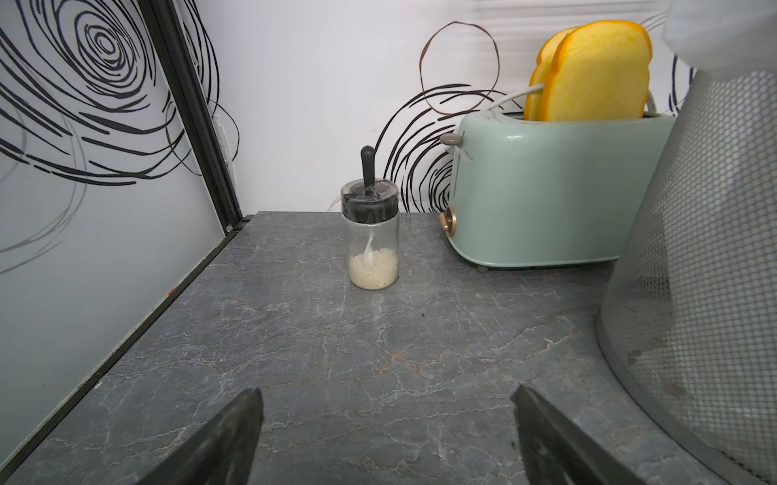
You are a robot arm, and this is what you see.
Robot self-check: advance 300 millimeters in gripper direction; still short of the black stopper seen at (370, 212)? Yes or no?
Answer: No
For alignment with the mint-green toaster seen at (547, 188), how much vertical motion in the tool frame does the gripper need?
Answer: Up 12 millimeters
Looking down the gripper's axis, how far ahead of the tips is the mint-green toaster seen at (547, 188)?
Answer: About 209 millimeters
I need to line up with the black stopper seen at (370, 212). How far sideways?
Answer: Left 15 millimeters
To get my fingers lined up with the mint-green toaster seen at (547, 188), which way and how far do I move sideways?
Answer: Right 165 millimeters
